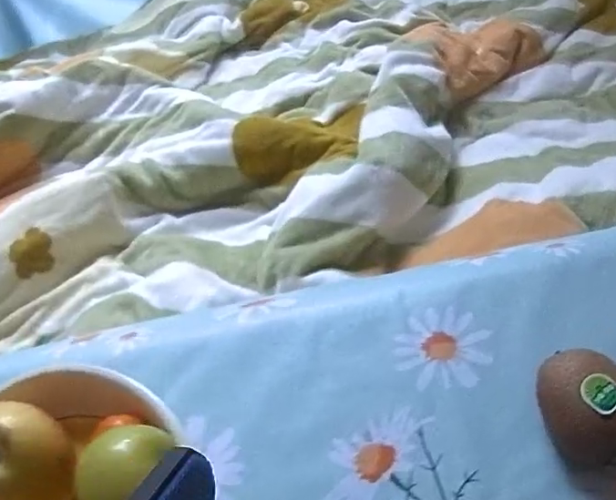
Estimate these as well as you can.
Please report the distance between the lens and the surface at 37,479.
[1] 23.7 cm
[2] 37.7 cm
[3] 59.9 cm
1
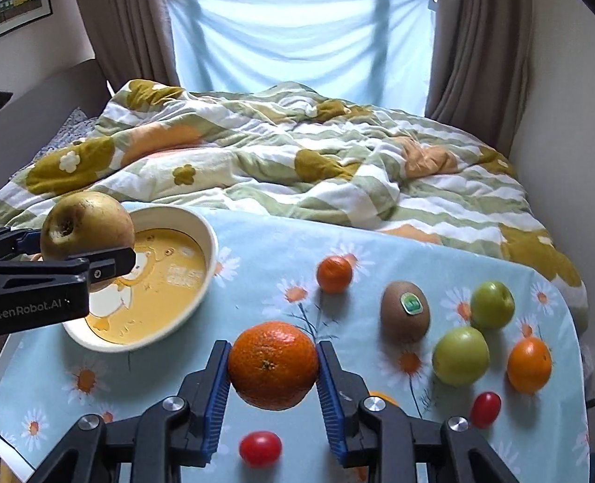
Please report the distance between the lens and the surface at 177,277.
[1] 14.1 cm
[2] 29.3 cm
2
